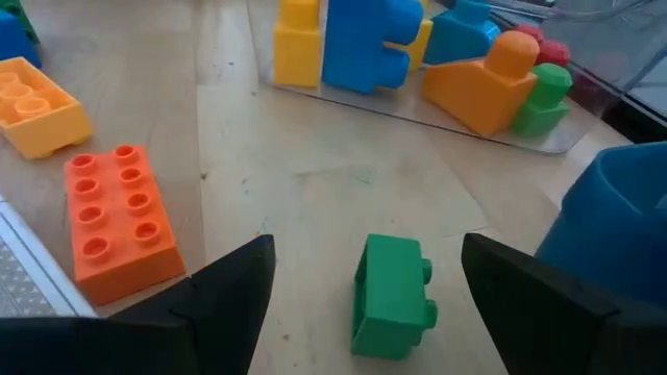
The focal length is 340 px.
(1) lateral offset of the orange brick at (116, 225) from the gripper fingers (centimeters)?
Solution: 9.2 left
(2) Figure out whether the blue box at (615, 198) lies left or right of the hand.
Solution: right
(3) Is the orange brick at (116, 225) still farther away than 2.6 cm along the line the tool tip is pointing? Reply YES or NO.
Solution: NO
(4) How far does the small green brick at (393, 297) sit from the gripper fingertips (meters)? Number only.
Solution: 0.018
